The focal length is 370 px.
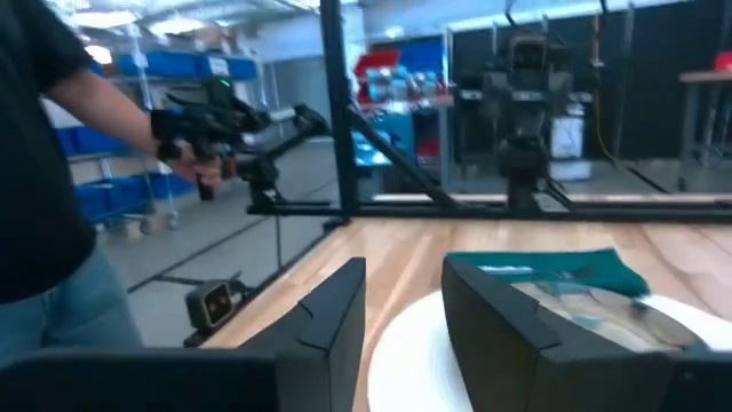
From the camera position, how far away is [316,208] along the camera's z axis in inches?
34.17

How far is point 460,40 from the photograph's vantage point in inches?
175.93

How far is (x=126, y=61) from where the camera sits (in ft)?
10.486

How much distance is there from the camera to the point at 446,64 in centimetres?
442.7

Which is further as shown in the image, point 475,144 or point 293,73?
point 293,73

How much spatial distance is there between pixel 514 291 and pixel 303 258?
58.4 cm

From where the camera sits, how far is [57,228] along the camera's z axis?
1.777 ft

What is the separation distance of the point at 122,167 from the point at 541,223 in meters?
3.964

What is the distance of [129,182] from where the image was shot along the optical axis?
11.156ft

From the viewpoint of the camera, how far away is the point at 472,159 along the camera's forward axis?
3.637 metres

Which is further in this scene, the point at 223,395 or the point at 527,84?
the point at 527,84

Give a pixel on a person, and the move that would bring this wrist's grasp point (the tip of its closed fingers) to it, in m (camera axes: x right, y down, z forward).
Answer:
(47,172), offset (-0.467, -0.070, 0.414)

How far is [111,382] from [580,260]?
22.94 inches

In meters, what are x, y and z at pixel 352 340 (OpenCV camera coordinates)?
(-0.003, 0.027, 0.075)

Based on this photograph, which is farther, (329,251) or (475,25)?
(475,25)

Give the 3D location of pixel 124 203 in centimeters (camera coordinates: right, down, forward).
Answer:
(-223.7, -5.0, 337.4)

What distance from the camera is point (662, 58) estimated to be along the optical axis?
12.279ft

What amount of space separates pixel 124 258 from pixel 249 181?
2672 mm
